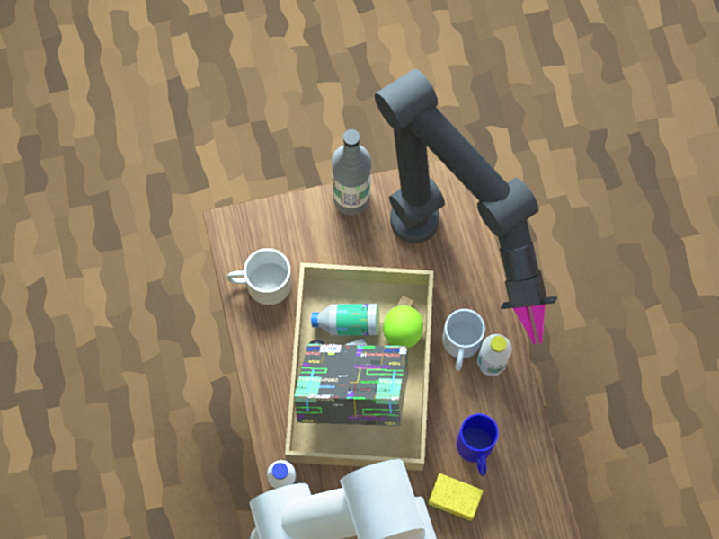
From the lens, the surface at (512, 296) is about 2.47 m away.
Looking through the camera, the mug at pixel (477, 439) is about 2.63 m away.
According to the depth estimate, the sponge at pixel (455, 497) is 2.56 m from the camera.
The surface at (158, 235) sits 3.46 m from the camera.
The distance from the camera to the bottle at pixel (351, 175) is 2.60 m.
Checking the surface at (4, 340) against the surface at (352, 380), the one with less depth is the surface at (352, 380).
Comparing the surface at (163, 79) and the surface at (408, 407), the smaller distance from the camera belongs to the surface at (408, 407).
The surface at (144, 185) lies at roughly 3.50 m from the camera.
